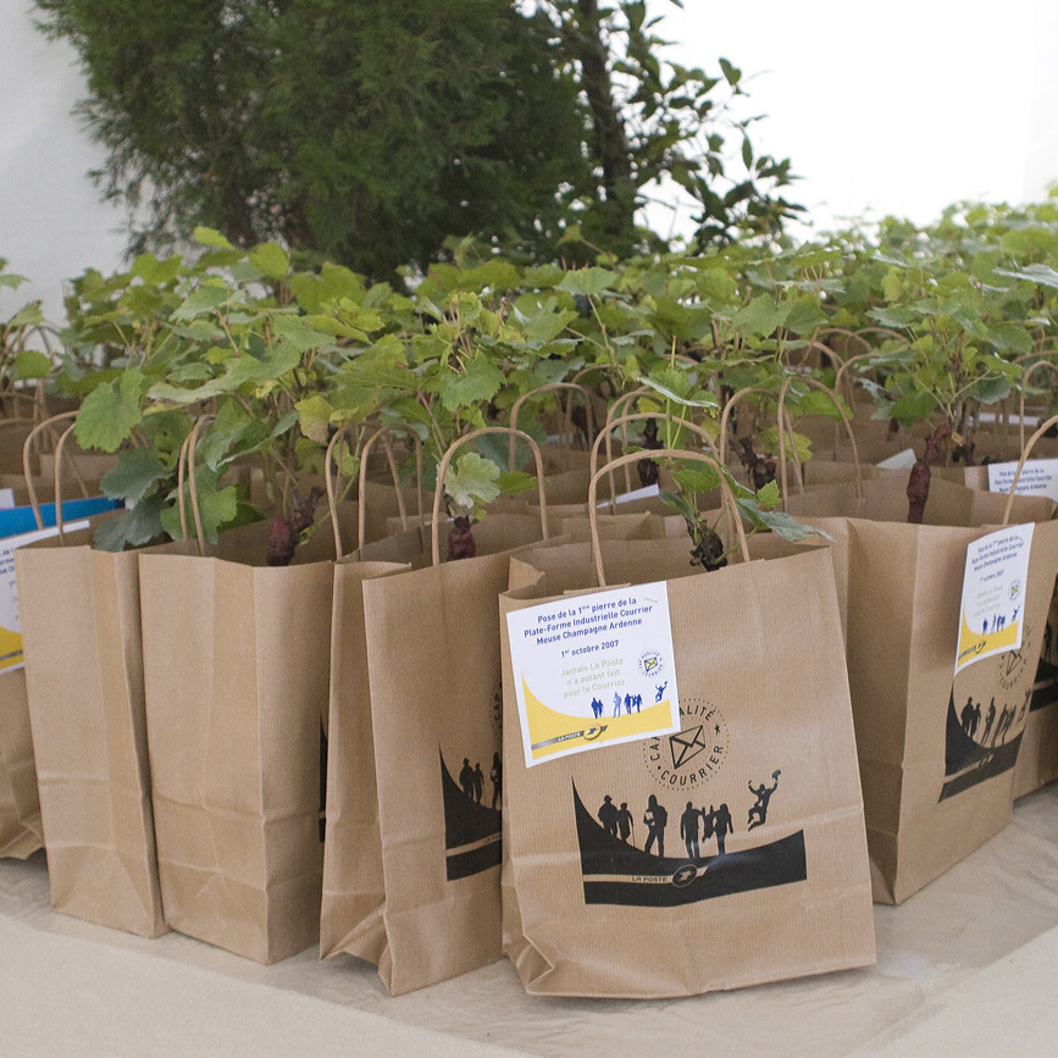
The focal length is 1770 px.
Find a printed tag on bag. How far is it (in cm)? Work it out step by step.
Pixel: (593, 671)
Endpoints: (521, 726), (668, 613)
Apparent size = √((668 − 521)² + (726 − 613)²) = 185 px
Actual size ≈ 10.0 cm
Distance from the camera = focal length × actual size / apparent size = 1770 × 10.0 / 185 = 95.7 cm
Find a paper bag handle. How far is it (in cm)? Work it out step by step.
Pixel: (662, 454)
Endpoints: (588, 508), (732, 491)
Apparent size = √((732 − 588)² + (508 − 491)²) = 145 px
Actual size ≈ 8.4 cm
Distance from the camera = focal length × actual size / apparent size = 1770 × 8.4 / 145 = 102.5 cm
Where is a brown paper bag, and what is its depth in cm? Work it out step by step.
Pixel: (388, 740)
Endpoints: (393, 992), (455, 444)
Apparent size = √((455 − 393)² + (992 − 444)²) = 551 px
Actual size ≈ 31.9 cm
Distance from the camera = focal length × actual size / apparent size = 1770 × 31.9 / 551 = 102.5 cm
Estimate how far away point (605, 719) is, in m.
0.962
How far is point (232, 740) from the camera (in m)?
1.032
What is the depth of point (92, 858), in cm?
110.8
